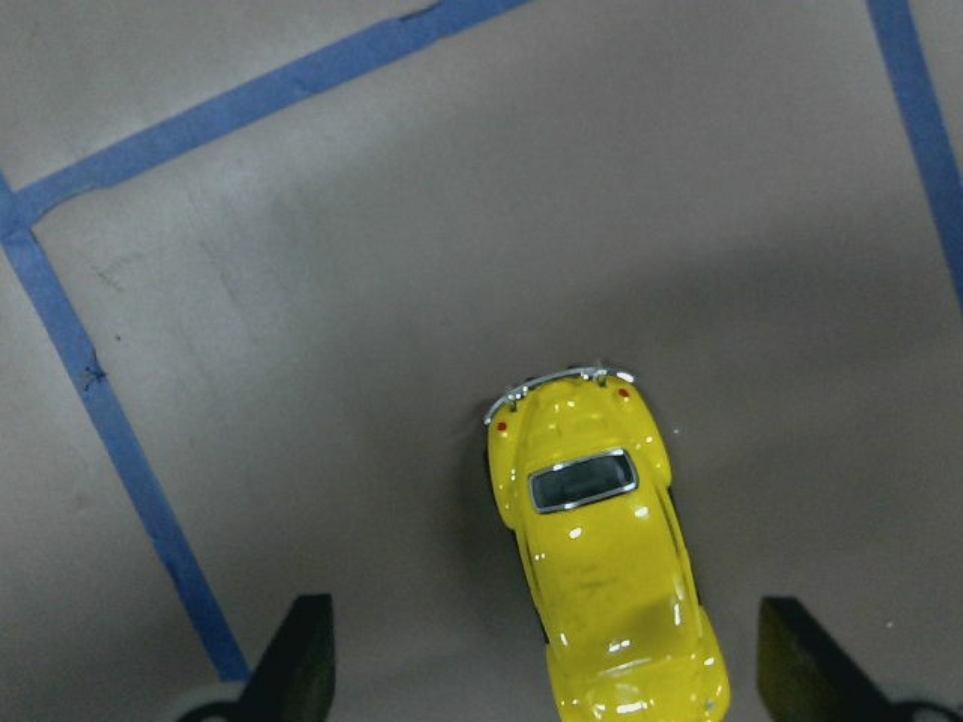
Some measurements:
1. The car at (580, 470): does the gripper go up or down in its camera picture to point straight at it?
up
2. camera to the car distance pls
(Unit: inches) Leave out the unit.
6.7
3. How far should the hand move laterally to line up with the car? (Unit: inches)
right 0.4
